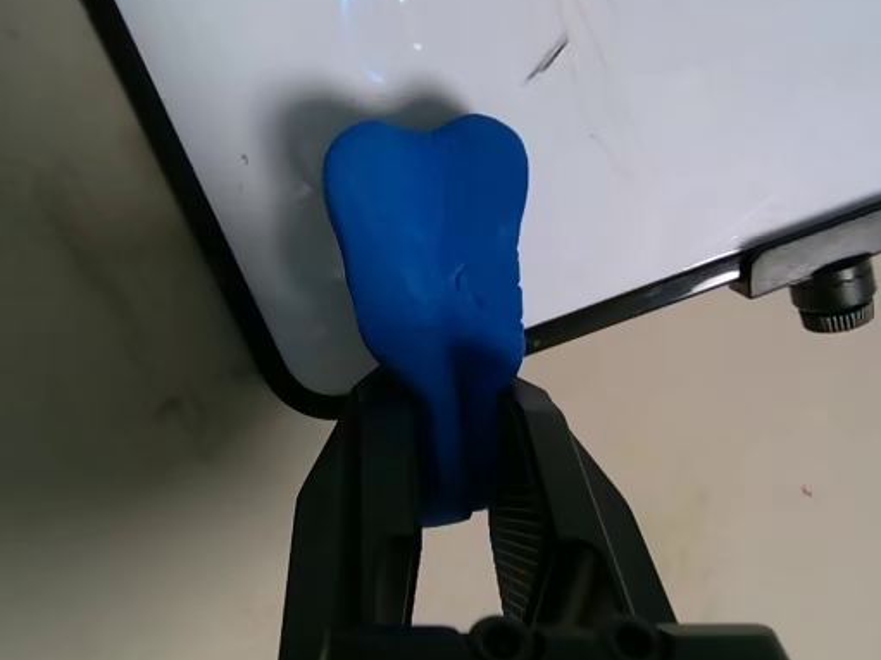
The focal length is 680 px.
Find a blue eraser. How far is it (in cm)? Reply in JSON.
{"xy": [424, 204], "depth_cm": 12.1}
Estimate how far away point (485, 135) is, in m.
0.134
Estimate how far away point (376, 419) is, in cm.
10.8
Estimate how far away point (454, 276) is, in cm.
12.3
